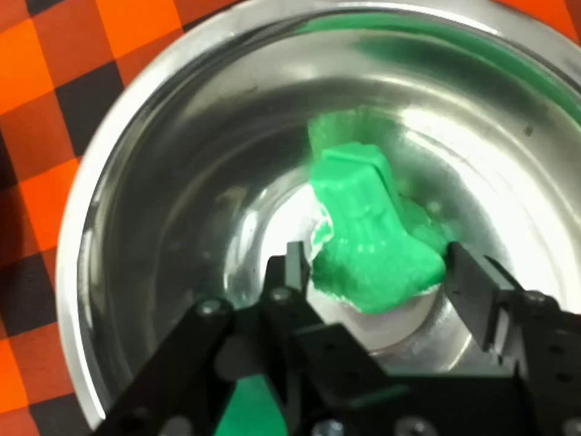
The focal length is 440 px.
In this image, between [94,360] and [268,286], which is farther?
[94,360]

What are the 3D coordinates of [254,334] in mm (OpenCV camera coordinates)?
(-9, 30, 116)

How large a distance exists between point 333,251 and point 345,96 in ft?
0.20

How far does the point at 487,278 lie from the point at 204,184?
0.12m

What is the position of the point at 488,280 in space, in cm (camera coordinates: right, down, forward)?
(6.1, 1.9, 13.7)

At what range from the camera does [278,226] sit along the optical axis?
0.685 feet

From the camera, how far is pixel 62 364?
0.25m

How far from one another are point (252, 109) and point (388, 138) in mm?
56

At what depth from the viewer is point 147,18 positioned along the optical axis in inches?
8.80

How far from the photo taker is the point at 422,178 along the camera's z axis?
7.05 inches

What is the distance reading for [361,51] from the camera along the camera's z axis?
15.2 centimetres

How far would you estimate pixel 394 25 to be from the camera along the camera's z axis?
0.14 m

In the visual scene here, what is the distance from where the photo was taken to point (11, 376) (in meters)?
0.26

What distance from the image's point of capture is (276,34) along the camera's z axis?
14.6cm

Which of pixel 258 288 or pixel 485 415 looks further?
pixel 258 288

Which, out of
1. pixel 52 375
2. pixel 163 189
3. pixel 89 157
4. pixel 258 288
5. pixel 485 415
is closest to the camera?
pixel 485 415

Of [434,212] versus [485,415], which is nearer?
[485,415]

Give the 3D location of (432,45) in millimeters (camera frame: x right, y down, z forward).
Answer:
(45, -55, 142)

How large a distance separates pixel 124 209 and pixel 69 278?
3.2 centimetres

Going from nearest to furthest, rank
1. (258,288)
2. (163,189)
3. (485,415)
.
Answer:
(485,415)
(163,189)
(258,288)

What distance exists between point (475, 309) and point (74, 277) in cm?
14.2

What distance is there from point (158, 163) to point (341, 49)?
81 mm

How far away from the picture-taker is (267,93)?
16.9 cm
